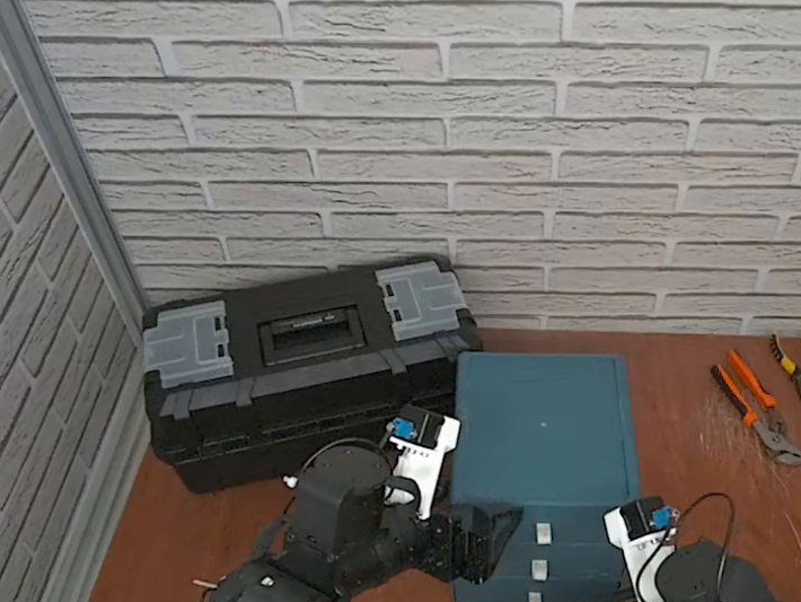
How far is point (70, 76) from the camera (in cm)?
95.4
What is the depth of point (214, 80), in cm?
96.4
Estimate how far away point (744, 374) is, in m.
1.177
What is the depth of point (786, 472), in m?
1.086
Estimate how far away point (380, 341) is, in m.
0.981
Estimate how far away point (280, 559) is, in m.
0.627
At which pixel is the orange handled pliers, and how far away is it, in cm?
(760, 409), 114.9 cm
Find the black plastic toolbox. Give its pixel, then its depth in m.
(261, 386), 0.942 m
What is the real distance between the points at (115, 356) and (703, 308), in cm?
87.2
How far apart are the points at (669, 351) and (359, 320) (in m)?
0.487
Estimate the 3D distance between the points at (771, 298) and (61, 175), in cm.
97.9
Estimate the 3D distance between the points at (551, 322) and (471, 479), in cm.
50.6
